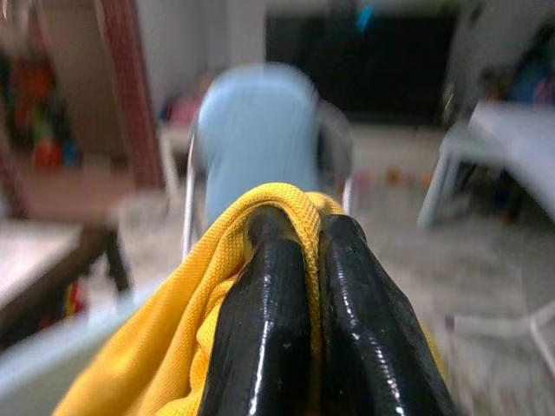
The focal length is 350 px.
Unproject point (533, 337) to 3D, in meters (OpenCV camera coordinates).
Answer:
(0.860, 0.423, 1.170)

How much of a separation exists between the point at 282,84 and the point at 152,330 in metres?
0.832

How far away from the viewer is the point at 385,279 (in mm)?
67

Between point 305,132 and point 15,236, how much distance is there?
0.815 meters

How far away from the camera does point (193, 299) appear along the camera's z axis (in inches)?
3.94

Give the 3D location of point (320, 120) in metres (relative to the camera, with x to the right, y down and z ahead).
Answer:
(0.103, -0.237, 0.888)

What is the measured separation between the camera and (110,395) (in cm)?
11.1

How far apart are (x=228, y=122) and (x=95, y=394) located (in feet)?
2.690

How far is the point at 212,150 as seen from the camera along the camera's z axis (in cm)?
89.0

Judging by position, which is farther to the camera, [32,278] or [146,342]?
[32,278]

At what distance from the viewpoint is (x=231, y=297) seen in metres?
0.068

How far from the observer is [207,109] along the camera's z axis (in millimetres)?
882

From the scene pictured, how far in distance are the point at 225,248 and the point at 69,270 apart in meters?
0.888

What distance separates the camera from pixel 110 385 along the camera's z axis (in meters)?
0.110

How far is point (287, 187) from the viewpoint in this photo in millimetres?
92

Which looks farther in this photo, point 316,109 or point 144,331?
point 316,109

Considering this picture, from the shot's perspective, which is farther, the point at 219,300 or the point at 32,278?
the point at 32,278
